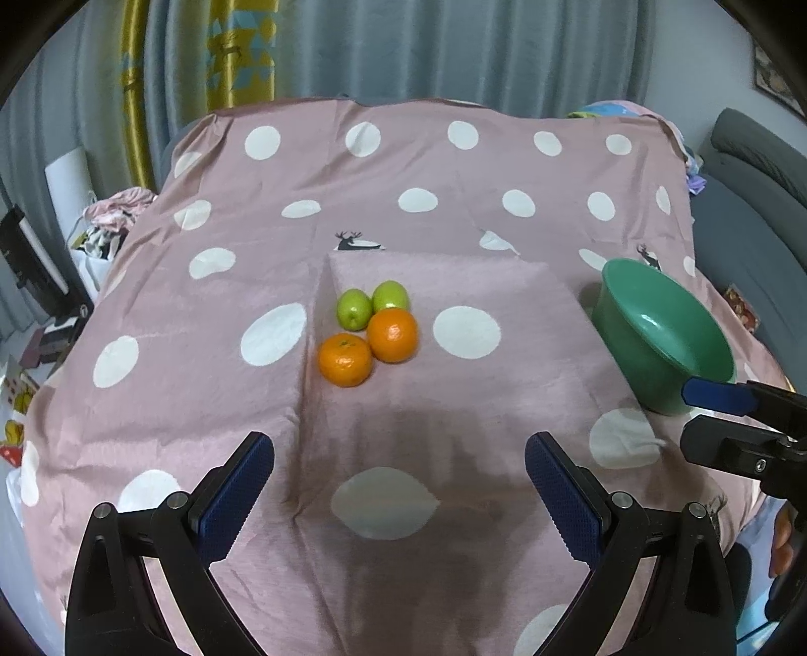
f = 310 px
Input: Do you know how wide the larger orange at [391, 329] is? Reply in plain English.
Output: It measures about 0.041 meters.
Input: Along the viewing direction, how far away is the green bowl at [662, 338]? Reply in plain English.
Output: I'd say 0.313 meters.
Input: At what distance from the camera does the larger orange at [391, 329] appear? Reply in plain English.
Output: Close to 0.249 meters.
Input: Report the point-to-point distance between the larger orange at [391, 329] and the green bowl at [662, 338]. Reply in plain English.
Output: Around 0.370 meters, point to point.
